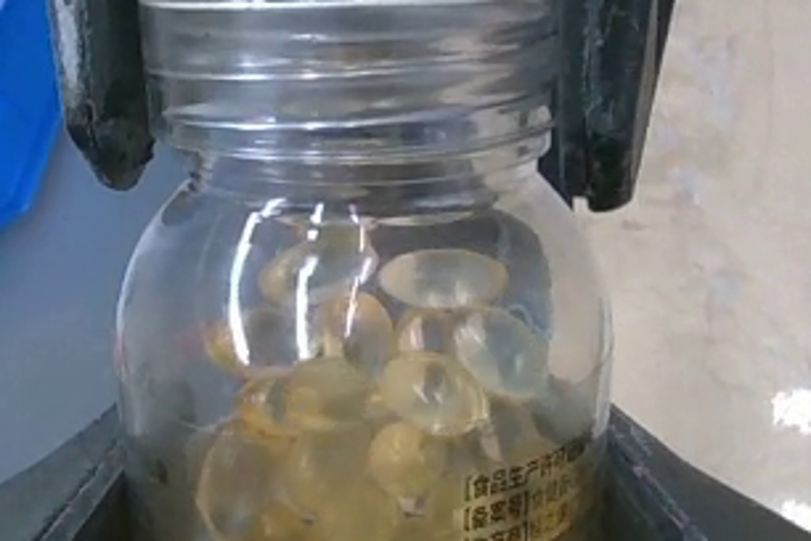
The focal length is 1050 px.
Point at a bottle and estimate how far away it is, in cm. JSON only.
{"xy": [364, 308], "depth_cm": 8.6}
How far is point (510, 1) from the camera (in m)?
0.085
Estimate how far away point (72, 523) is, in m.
0.090
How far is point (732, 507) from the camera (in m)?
0.096
